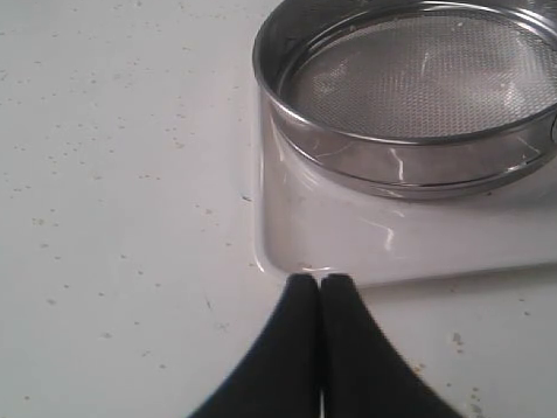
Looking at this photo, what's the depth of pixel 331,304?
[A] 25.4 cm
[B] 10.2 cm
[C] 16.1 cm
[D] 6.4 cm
[B] 10.2 cm
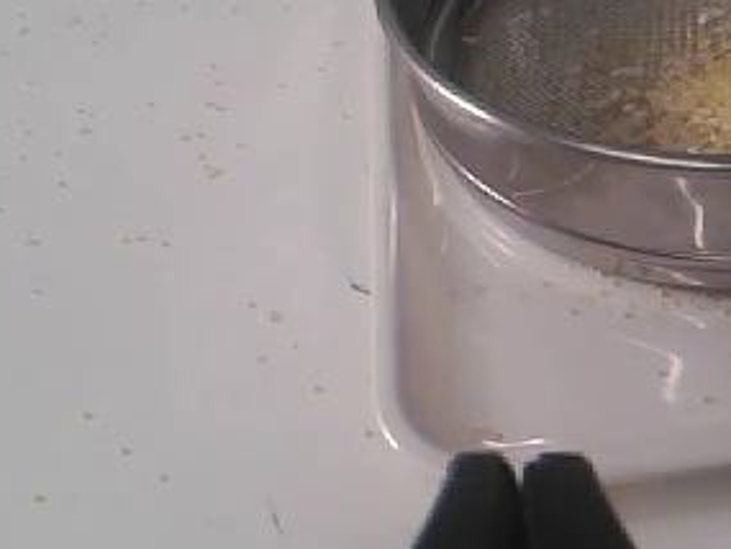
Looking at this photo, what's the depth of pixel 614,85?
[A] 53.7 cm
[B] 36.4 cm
[B] 36.4 cm
